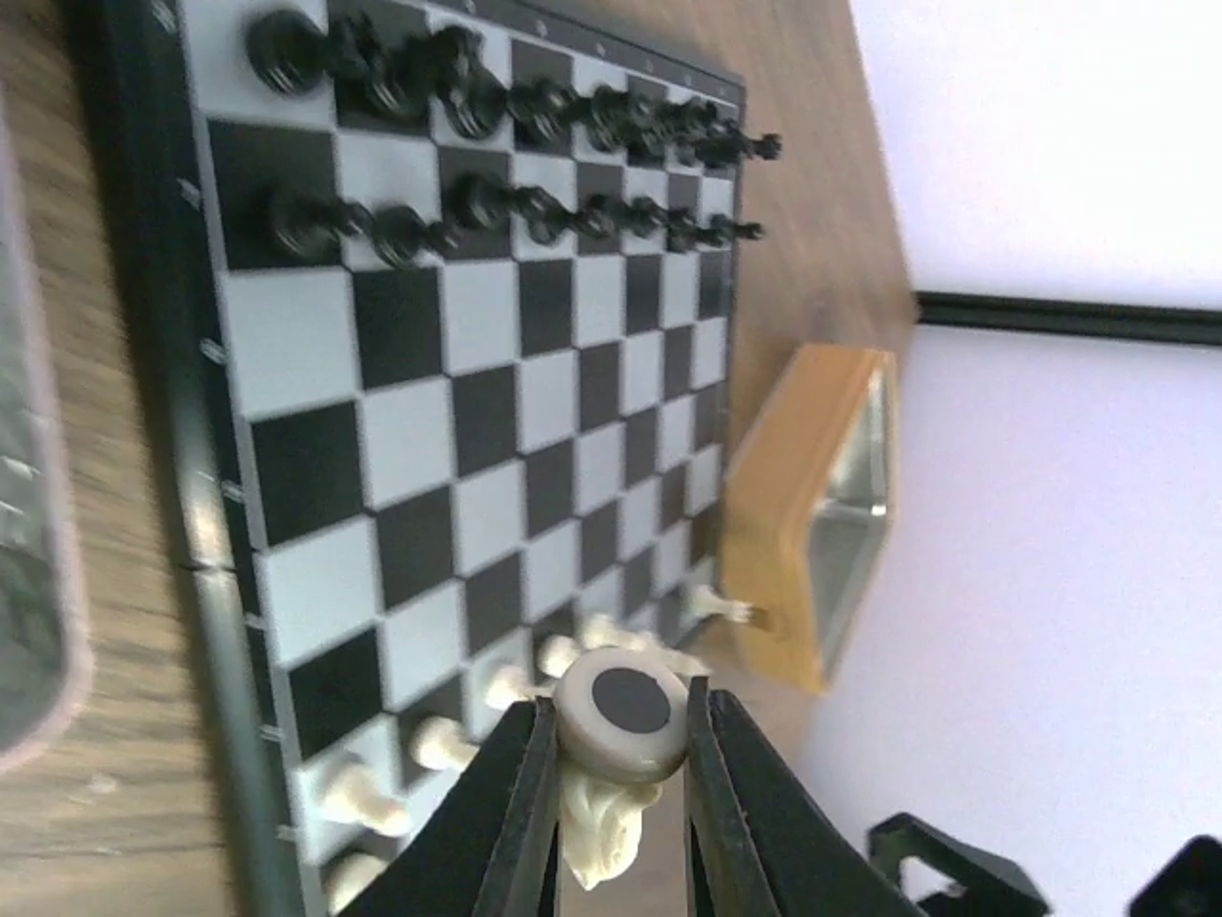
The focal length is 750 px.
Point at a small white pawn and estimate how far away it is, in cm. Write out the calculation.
Position in the image: (354, 801)
Edges: (327, 786), (403, 807)
Size in pixels = √((403 - 327)² + (807 - 786)²) = 79 px
Physical size ≈ 2.2 cm
Depth = focal length × physical size / size in pixels = 750 × 2.2 / 79 = 20.9 cm
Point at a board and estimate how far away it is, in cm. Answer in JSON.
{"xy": [440, 459], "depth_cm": 22.1}
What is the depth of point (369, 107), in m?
0.180
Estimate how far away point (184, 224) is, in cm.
14.9
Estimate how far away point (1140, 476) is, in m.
0.720
